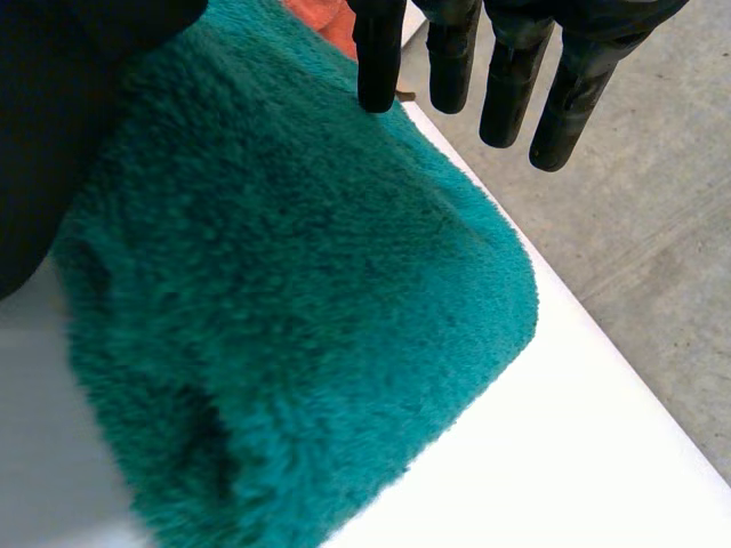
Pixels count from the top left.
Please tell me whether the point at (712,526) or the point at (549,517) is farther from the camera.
The point at (712,526)
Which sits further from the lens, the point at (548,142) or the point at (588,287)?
The point at (588,287)
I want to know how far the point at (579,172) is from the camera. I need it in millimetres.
633 mm
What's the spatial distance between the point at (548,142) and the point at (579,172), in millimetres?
574 mm
